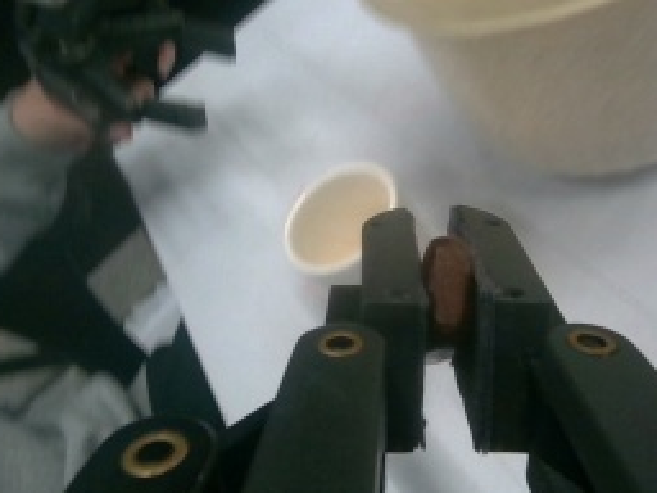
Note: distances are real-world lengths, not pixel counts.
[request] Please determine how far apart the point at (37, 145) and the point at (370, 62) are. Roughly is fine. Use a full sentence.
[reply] distance from the point at (37, 145) to the point at (370, 62) is roughly 11 inches
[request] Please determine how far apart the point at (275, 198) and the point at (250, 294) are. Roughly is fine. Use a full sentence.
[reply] distance from the point at (275, 198) to the point at (250, 294) is roughly 3 inches
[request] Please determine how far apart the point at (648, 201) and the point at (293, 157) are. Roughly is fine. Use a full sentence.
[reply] distance from the point at (648, 201) to the point at (293, 157) is roughly 10 inches
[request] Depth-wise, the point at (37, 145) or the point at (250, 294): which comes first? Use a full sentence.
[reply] Of the point at (37, 145) and the point at (250, 294), the shallower in depth is the point at (250, 294).
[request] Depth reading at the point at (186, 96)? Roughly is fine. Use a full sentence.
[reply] In camera coordinates, the point at (186, 96) has a depth of 23 inches.
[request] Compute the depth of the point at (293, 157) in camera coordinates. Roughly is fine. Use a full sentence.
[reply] The scene depth at the point at (293, 157) is 17 inches.
